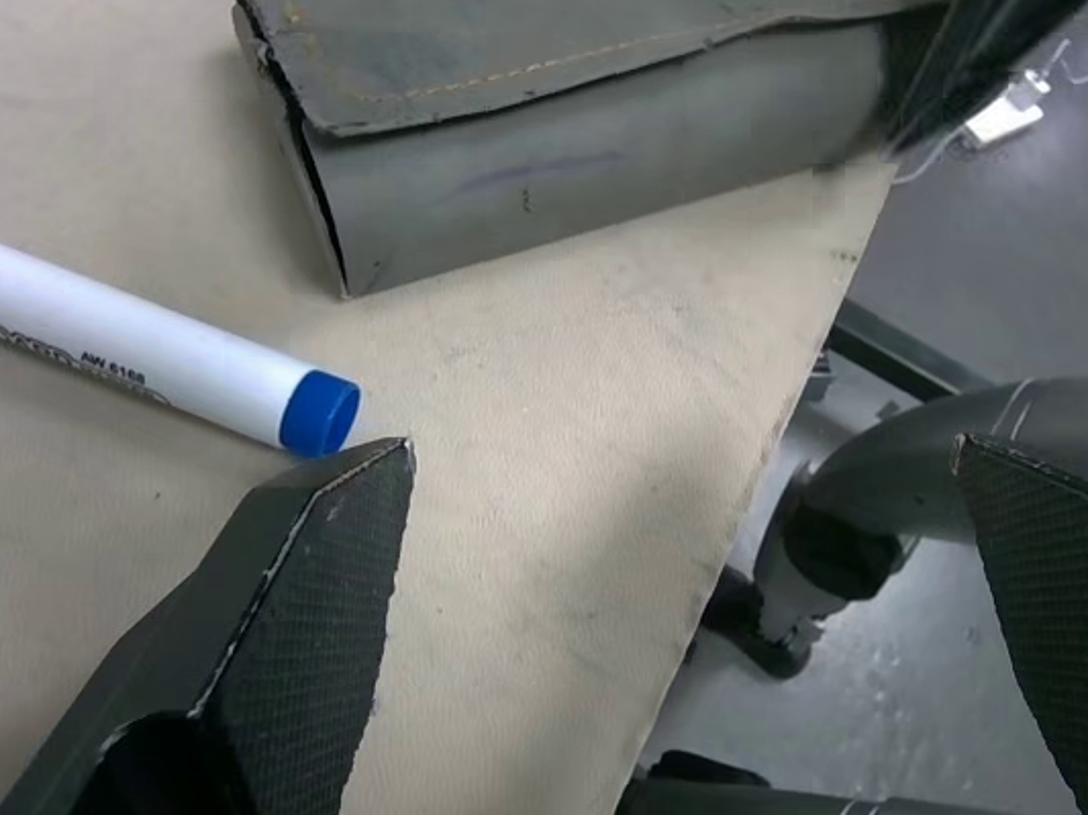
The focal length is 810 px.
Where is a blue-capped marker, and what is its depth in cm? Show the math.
Pixel: (156, 352)
Edge pixels: (133, 393), (166, 309)
Apparent span = sqrt((166 - 133)^2 + (393 - 309)^2) = 90 px
Physical span ≈ 1.3 cm
Distance = focal length * physical span / apparent span = 810 * 1.3 / 90 = 11.7 cm
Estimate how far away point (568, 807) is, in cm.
11.0
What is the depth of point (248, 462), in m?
0.122
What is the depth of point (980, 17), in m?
0.144
